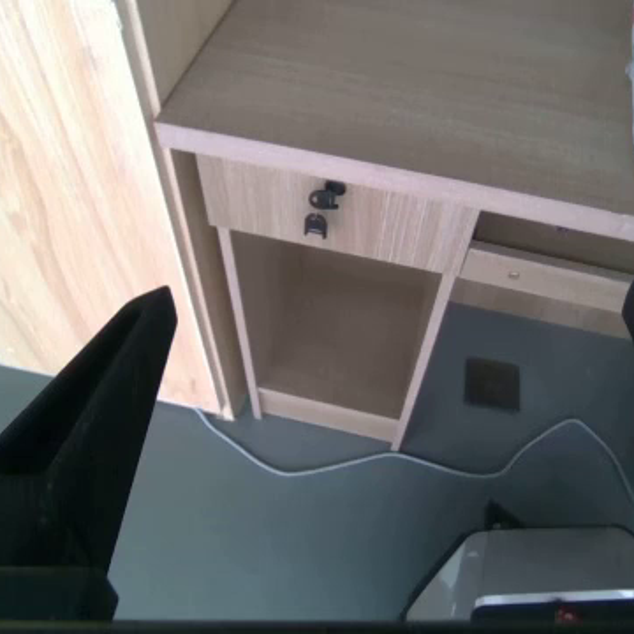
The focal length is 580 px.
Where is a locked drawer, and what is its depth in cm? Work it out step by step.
Pixel: (404, 229)
Edge pixels: (204, 190), (468, 242)
Size in pixels = √((468 − 204)² + (242 − 190)²) = 269 px
Real size ≈ 27.6 cm
Depth = focal length × real size / size in pixels = 580 × 27.6 / 269 = 59.5 cm
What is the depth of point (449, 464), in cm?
108.1
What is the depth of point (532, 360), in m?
1.217
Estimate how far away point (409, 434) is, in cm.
111.0
